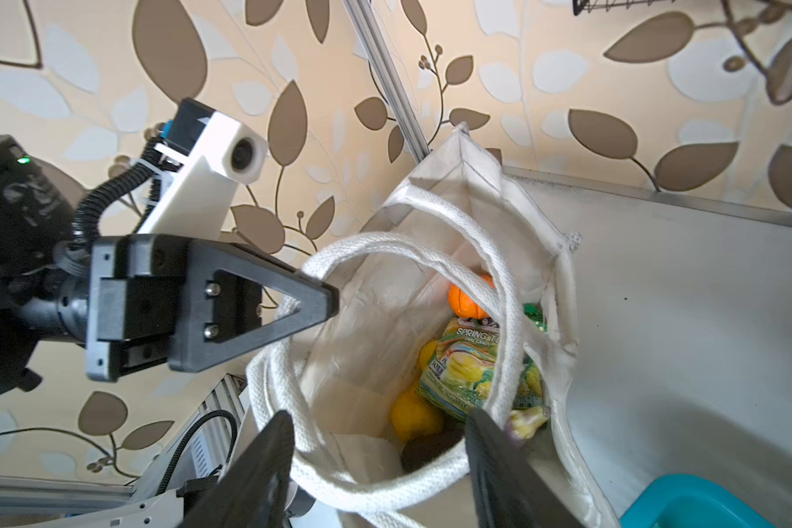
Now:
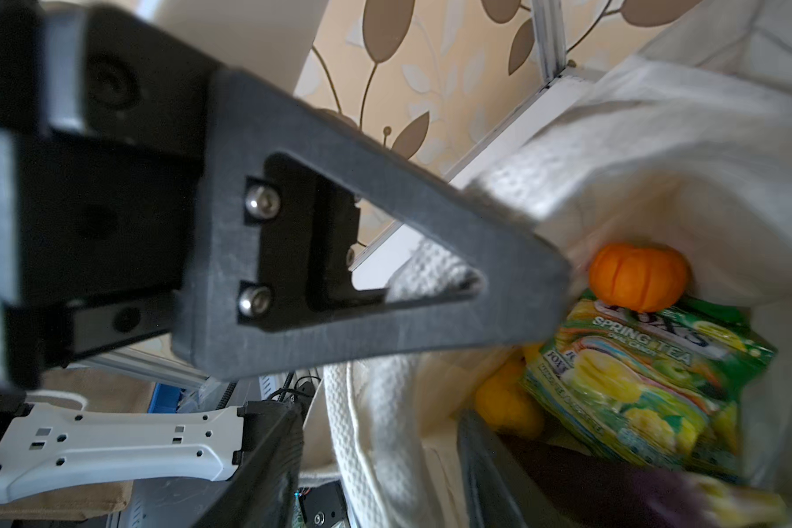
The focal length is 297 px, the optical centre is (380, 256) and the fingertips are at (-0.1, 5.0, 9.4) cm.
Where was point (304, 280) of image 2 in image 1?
[234, 321]
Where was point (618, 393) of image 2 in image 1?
[471, 376]
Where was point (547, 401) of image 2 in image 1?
[434, 398]
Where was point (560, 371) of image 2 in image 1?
[439, 373]
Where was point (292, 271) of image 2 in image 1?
[228, 318]
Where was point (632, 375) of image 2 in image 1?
[477, 362]
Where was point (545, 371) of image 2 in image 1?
[430, 376]
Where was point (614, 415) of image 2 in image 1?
[471, 392]
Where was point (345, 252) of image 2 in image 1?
[254, 308]
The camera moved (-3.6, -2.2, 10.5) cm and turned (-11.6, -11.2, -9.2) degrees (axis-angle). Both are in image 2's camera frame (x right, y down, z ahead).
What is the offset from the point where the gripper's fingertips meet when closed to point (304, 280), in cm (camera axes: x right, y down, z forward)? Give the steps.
Match in image 1: (234, 321)
Lens distortion: small, but non-square pixels can throw off triangulation
Estimated depth ~ 8.3 cm
Right of the camera = (x - centre x) * depth / focal length = (304 - 380) * 8.3 / 297 = -2.1 cm
Down from the camera = (y - centre y) * depth / focal length = (280 - 256) * 8.3 / 297 = 0.7 cm
Offset = (right, down, depth) - fingertips = (-2.1, 0.7, 8.3) - (-0.1, 5.0, 9.4) = (-2.0, -4.3, -1.1) cm
If I closed now, would that point be between the fingertips? no
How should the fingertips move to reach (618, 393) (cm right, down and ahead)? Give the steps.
Match in image 1: (471, 376)
Lens distortion: small
Without the rotation = (471, 376) rotated by (11.6, 11.2, 9.2) degrees = (514, 334)
Parallax in x = 514 - 618 = -104 px
Pixels from centre = 514 - 380 = 134 px
Depth = (focal length * move right - pixels from centre * move ahead) / parallax = (297 * (-3.6) - 134 * 10.5) / (-104) = (-1069.2 - 1407) / (-104) = -2476.2 / (-104) = 23.8 cm
Right of the camera ~ 19.1 cm
Down from the camera ~ 10.2 cm
Offset = (right, down, depth) - fingertips = (19.1, 10.2, 23.8) - (-0.1, 5.0, 9.4) = (19.2, 5.2, 14.4) cm
If I closed now, would that point be between the fingertips? no
